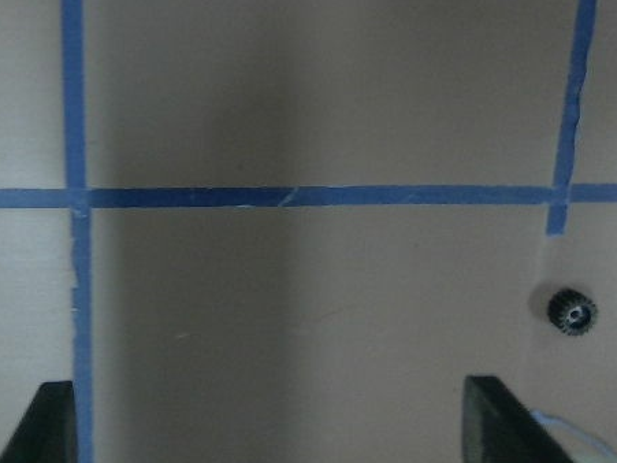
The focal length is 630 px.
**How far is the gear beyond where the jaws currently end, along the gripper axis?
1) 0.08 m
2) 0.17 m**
2

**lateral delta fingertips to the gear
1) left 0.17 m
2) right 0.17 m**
2

